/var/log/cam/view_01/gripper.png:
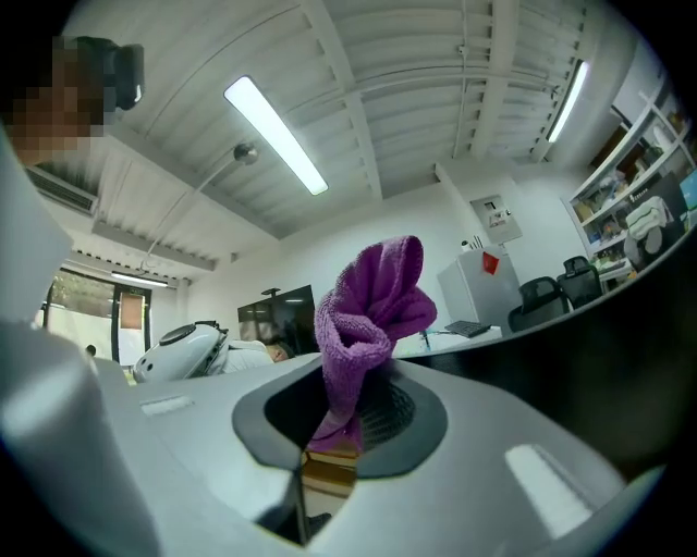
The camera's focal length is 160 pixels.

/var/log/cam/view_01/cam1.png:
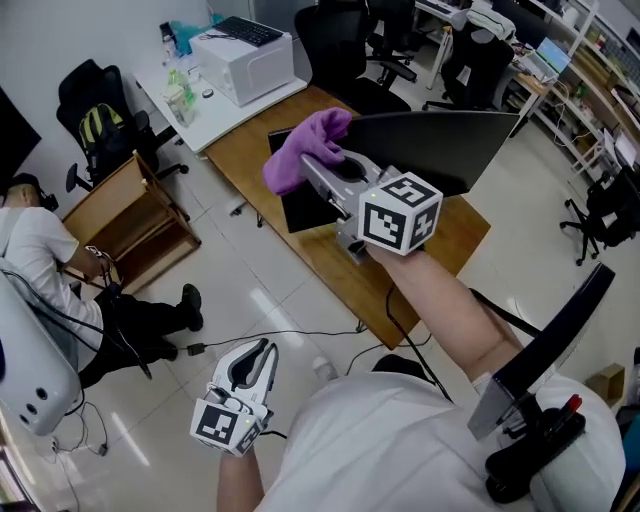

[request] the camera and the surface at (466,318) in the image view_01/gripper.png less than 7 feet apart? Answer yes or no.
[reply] yes
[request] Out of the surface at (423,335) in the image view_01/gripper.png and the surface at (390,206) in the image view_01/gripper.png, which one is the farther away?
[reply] the surface at (390,206) in the image view_01/gripper.png
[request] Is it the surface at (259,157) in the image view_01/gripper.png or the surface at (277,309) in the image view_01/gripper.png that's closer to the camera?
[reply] the surface at (259,157) in the image view_01/gripper.png
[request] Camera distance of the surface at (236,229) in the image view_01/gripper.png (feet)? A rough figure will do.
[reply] 7 feet
